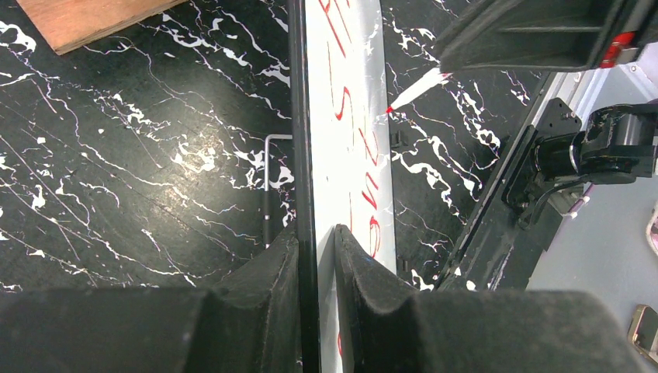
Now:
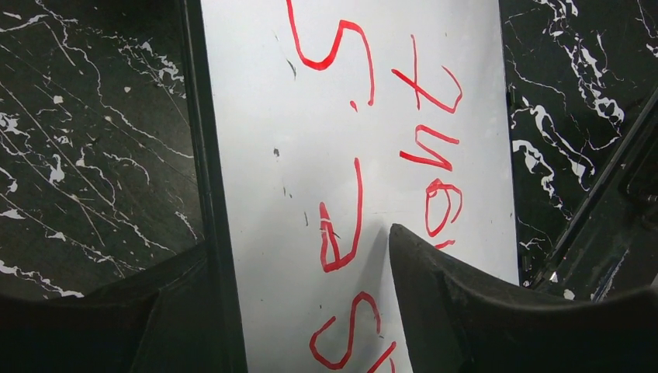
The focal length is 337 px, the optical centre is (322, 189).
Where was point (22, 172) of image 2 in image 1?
[8, 200]
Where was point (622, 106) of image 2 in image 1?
[498, 136]
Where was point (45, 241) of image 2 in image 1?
[26, 258]
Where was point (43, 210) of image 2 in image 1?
[25, 232]
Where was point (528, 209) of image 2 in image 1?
[432, 217]
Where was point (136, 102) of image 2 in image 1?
[108, 141]
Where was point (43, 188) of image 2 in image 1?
[25, 213]
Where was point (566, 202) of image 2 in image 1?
[462, 210]
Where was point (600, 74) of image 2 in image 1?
[479, 112]
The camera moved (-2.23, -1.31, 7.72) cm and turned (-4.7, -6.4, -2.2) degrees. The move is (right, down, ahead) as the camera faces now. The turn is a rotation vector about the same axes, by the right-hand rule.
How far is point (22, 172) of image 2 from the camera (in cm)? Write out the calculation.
Match in image 1: (8, 200)
Lens distortion: small
With the camera's turn undone = (8, 200) rotated by (4.7, 6.4, 2.2) degrees = (72, 162)
Parallax in x = 72 - 22 = 50 px
Pixels from centre = 72 - 322 = -250 px
Depth = (focal length * move right - pixels from centre * move ahead) / parallax = (337 * (-2.23) - (-250) * 7.72) / 50 = (-751.51 - (-1930)) / 50 = 1178.49 / 50 = 23.6 cm
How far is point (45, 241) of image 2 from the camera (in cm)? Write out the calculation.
Match in image 1: (26, 258)
Lens distortion: small
With the camera's turn undone = (26, 258) rotated by (4.7, 6.4, 2.2) degrees = (88, 215)
Parallax in x = 88 - 45 = 43 px
Pixels from centre = 88 - 322 = -234 px
Depth = (focal length * move right - pixels from centre * move ahead) / parallax = (337 * (-2.23) - (-234) * 7.72) / 43 = (-751.51 - (-1806.48)) / 43 = 1054.97 / 43 = 24.5 cm
